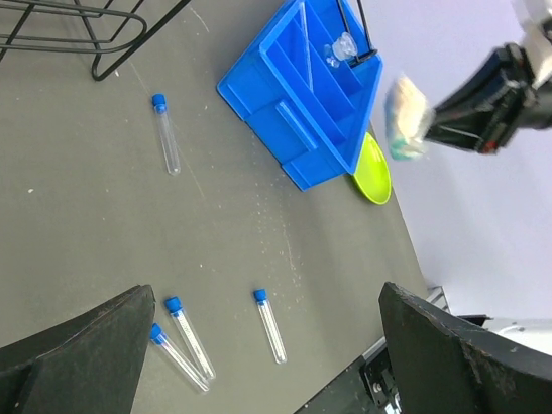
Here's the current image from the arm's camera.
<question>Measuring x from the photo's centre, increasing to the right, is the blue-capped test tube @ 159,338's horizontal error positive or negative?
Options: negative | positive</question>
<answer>negative</answer>
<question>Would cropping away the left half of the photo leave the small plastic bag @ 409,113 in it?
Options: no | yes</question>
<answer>yes</answer>
